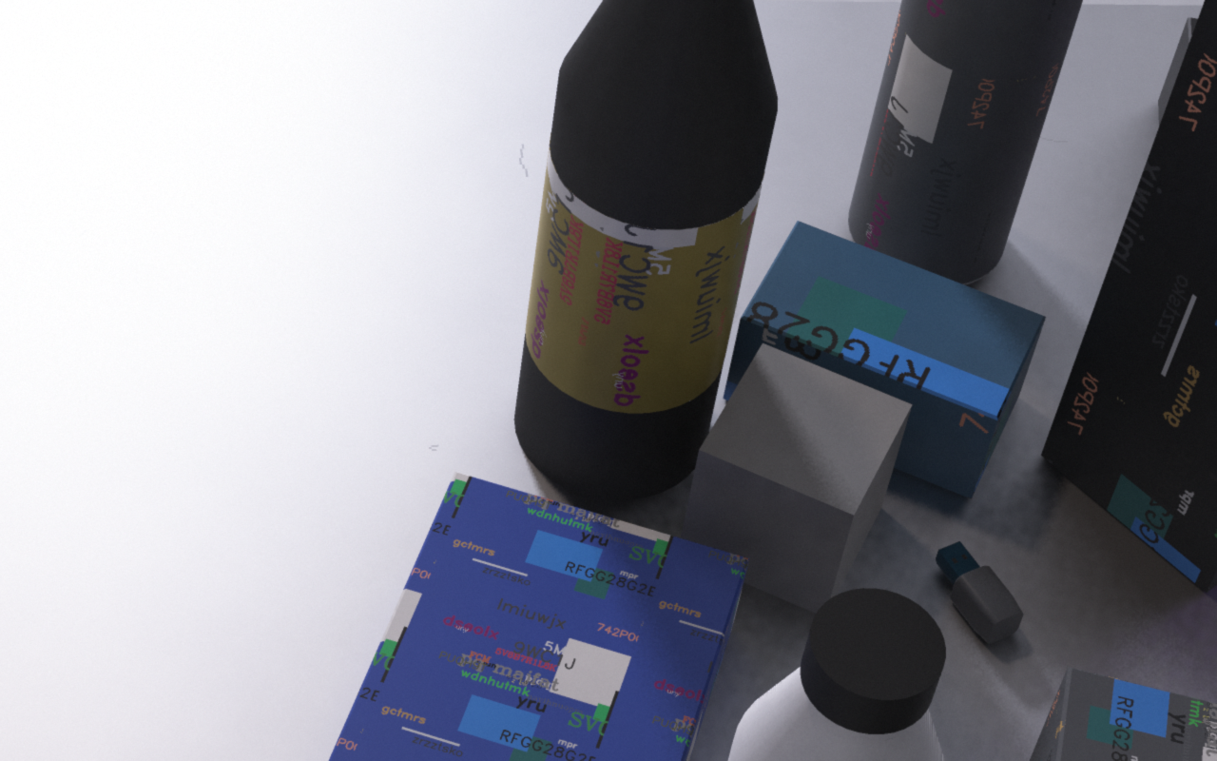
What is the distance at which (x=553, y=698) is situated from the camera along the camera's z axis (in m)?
0.702

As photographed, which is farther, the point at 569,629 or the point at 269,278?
the point at 269,278

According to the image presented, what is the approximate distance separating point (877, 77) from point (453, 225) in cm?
17.3

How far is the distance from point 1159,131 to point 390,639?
0.251 meters

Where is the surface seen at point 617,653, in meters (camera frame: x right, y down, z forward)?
(0.002, 0.074, 0.714)

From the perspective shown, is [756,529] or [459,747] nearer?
[459,747]

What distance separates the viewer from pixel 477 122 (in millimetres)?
899

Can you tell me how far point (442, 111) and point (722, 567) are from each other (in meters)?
0.234

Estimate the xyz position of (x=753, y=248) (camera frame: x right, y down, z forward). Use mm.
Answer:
(48, -44, 873)

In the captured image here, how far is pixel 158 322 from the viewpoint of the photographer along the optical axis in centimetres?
82.2

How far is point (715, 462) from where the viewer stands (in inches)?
29.49

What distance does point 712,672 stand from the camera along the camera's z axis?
715 mm

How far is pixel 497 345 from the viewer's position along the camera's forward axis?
831 mm

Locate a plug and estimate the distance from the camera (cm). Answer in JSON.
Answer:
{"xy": [979, 594], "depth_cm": 77.0}

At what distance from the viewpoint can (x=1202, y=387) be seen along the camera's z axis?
75.6cm

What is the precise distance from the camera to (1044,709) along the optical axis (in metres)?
0.760

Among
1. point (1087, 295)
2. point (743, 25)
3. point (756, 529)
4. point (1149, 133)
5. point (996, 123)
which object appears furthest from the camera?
point (1149, 133)

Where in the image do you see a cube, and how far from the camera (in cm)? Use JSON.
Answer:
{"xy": [795, 475], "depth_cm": 74.6}

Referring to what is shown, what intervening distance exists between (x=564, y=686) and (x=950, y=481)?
0.164 meters
